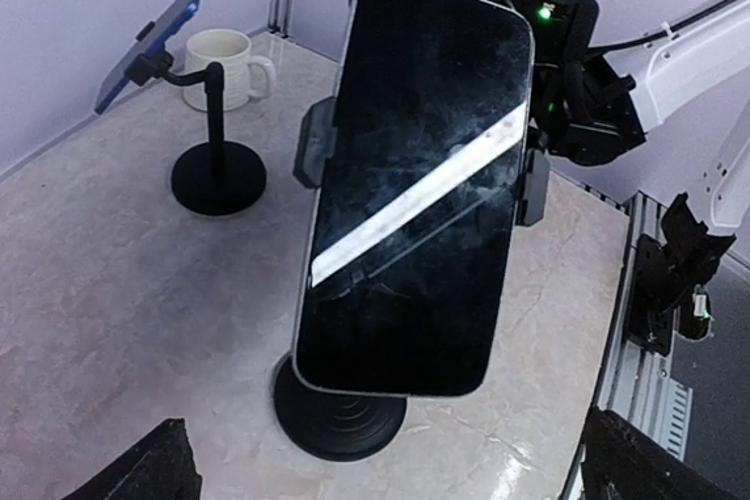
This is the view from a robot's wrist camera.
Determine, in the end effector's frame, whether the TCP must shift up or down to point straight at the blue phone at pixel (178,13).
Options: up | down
up
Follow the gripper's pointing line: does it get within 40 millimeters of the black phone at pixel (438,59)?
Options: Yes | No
No
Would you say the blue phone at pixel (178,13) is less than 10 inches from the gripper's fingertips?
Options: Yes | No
No
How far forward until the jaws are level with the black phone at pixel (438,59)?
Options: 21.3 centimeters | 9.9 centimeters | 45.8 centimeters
9.9 centimeters
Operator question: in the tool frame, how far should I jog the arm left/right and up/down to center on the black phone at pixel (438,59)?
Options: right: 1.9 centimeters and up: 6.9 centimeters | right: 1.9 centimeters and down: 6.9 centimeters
right: 1.9 centimeters and up: 6.9 centimeters
